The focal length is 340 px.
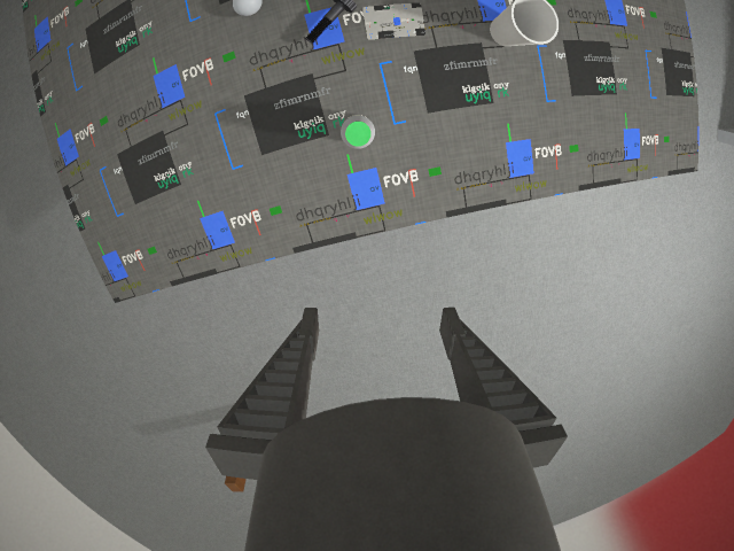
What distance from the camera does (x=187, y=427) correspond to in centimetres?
175.3

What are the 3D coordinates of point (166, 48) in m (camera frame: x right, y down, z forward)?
(-0.315, -0.356, 0.395)

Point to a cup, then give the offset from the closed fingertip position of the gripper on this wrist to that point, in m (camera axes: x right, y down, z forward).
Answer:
(529, 21), offset (0.229, -0.388, 0.211)

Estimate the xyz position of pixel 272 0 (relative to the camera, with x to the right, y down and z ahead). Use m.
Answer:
(-0.139, -0.402, 0.379)

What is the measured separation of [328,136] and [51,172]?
147.8cm

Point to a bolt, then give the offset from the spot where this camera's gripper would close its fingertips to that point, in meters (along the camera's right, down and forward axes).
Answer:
(330, 17), offset (-0.055, -0.372, 0.225)

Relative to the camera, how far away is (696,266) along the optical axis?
4.508 feet

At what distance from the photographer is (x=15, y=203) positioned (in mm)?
1062

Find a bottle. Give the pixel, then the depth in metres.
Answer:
(358,131), 0.377 metres

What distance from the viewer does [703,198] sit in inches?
46.47

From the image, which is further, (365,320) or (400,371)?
(400,371)

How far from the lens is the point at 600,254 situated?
131.4 centimetres

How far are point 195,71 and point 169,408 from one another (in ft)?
6.158

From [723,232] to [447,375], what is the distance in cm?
194.6

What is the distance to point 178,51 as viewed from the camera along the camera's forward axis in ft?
1.313

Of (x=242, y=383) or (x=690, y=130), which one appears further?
(x=242, y=383)

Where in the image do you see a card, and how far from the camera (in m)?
(393, 21), 0.403 m

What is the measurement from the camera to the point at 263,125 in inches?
18.49

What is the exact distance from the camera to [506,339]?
150.1 centimetres

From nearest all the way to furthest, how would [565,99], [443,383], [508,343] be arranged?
[565,99] < [508,343] < [443,383]

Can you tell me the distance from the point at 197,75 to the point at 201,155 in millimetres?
131
